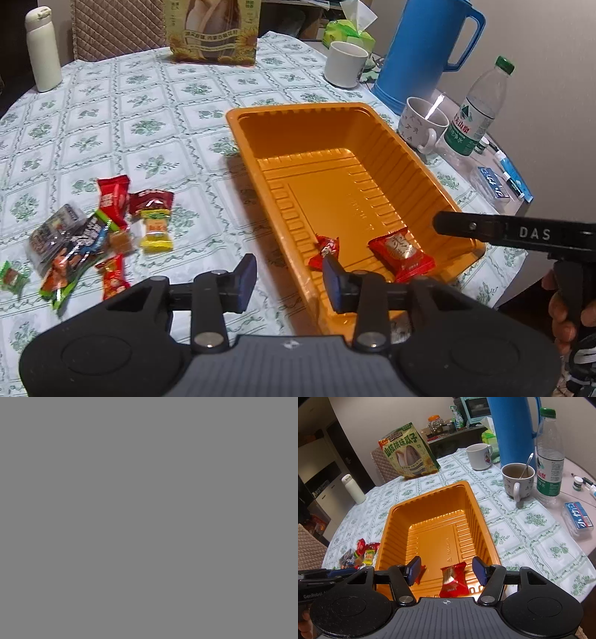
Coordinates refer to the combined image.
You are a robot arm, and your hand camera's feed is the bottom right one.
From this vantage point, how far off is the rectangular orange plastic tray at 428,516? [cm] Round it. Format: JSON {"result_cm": 37}
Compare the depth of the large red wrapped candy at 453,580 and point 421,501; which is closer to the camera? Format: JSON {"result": "large red wrapped candy at 453,580"}
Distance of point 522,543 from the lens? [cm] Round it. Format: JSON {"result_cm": 24}
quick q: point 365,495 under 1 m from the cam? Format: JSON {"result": true}
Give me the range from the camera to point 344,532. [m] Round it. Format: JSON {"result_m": 0.53}
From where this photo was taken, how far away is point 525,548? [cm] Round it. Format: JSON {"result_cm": 23}
